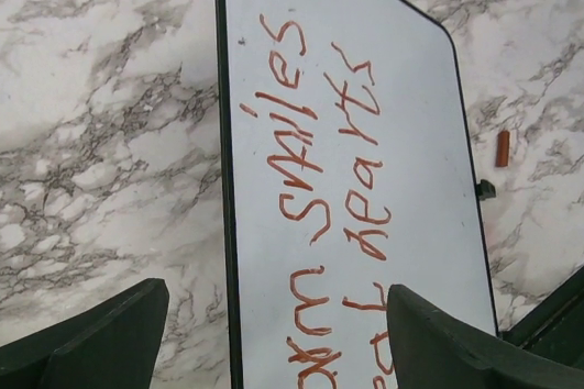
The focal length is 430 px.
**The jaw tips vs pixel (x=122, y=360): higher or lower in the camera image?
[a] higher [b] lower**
[a]

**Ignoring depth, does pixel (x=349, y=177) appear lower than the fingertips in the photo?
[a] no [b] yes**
[a]

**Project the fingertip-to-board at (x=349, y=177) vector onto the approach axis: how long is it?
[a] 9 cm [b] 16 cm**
[b]

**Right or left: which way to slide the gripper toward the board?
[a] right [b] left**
[a]

